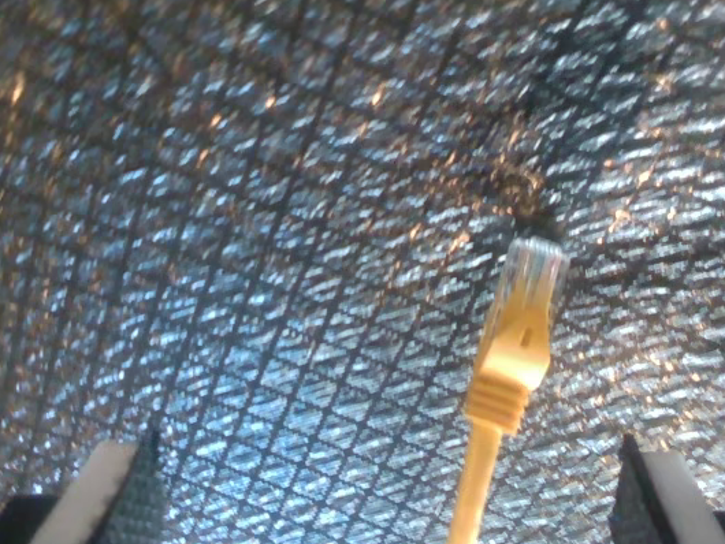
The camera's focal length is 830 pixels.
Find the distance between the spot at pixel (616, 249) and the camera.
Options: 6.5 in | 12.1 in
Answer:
6.5 in
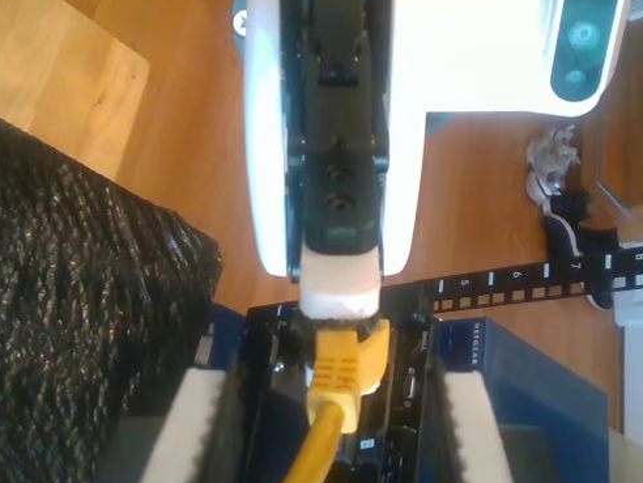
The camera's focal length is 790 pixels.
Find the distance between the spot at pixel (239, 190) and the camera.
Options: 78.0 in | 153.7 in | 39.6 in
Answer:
78.0 in
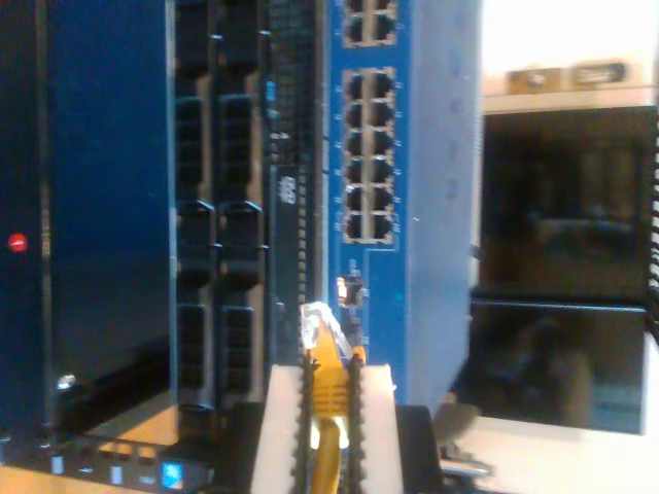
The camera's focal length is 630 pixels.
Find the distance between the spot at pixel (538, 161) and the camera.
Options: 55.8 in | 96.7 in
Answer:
96.7 in
